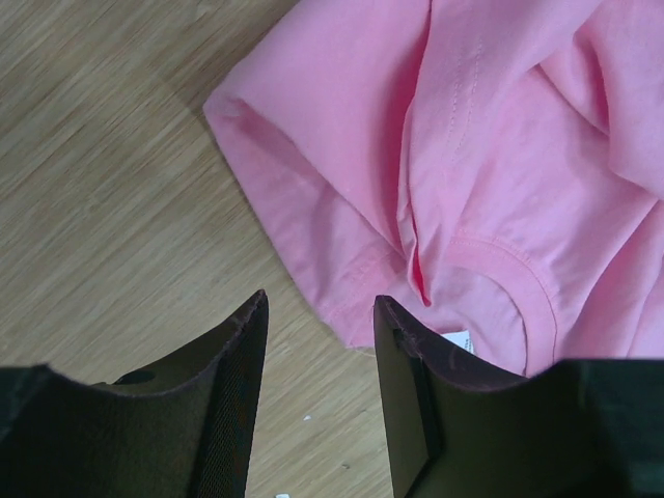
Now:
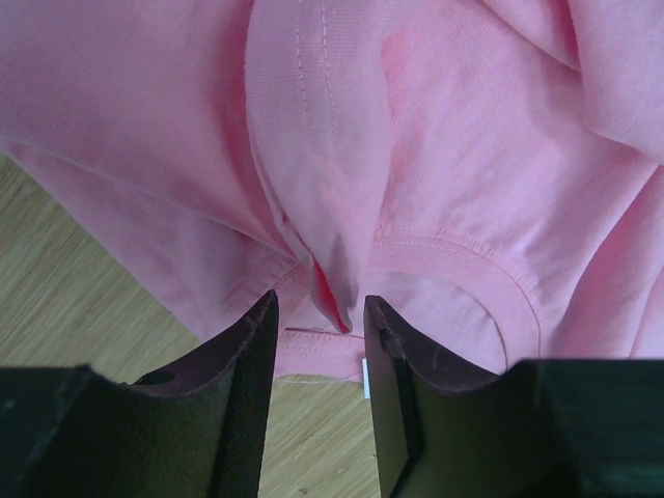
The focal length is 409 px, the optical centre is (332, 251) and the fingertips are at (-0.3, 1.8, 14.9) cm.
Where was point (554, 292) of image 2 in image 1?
[571, 298]
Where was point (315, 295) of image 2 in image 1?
[411, 273]
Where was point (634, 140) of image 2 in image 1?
[643, 181]
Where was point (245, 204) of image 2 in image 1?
[375, 196]
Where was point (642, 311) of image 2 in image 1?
[638, 318]
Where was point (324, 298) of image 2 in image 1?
[416, 277]
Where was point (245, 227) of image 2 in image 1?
[369, 215]
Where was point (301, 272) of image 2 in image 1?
[395, 257]
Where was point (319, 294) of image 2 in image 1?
[413, 273]
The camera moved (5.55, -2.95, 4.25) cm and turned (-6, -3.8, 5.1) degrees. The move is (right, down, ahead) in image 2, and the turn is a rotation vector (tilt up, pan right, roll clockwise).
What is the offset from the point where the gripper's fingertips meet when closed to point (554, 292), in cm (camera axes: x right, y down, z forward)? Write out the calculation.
Same point in image 1: (571, 298)
Lens distortion: small
Without the rotation = (571, 298) rotated by (6, 3.8, -5.1) degrees = (609, 233)
Shift in y = 233 - 292 = -59 px
Pixels from centre = 233 - 251 = -18 px
Depth = (focal length * move down - pixels from centre * move ahead) / shift = (409 * (-2.95) - (-18) * 4.25) / (-59) = (-1206.55 - (-76.5)) / (-59) = -1130.05 / (-59) = 19.2 cm
Right of the camera = (x - centre x) * depth / focal length = (554 - 332) * 19.2 / 409 = 10.4 cm
Down from the camera = (y - centre y) * depth / focal length = (292 - 251) * 19.2 / 409 = 1.9 cm
From the fingertips = (right, down, depth) - fingertips = (10.4, 1.9, 19.2) - (-0.3, 1.8, 14.9) = (10.7, 0.1, 4.3) cm
Between the fingers? no
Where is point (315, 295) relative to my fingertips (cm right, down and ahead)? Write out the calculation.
Same point in image 1: (411, 273)
Lens distortion: small
Without the rotation = (411, 273) rotated by (6, 3.8, -5.1) degrees = (439, 222)
Shift in x = 439 - 315 = 124 px
Pixels from centre = 439 - 332 = 107 px
Depth = (focal length * move right - pixels from centre * move ahead) / shift = (409 * 5.55 - 107 * 4.25) / 124 = (2269.95 - 454.75) / 124 = 1815.2 / 124 = 14.6 cm
Right of the camera = (x - centre x) * depth / focal length = (315 - 332) * 14.6 / 409 = -0.6 cm
Down from the camera = (y - centre y) * depth / focal length = (295 - 251) * 14.6 / 409 = 1.6 cm
From the fingertips = (right, down, depth) - fingertips = (-0.6, 1.6, 14.6) - (-0.3, 1.8, 14.9) = (-0.3, -0.2, -0.3) cm
Between the fingers? yes
